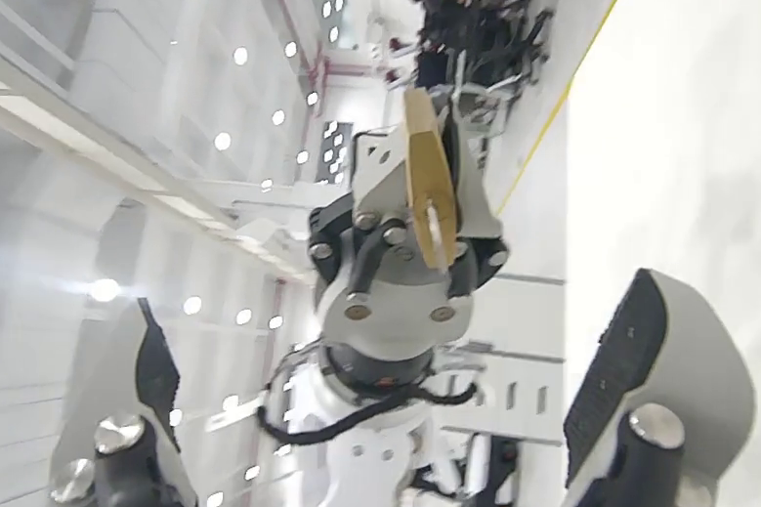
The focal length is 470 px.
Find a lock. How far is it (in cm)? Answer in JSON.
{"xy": [428, 175], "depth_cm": 14.4}
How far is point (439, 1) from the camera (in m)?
4.091
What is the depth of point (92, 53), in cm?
354.4
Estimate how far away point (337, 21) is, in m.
5.943
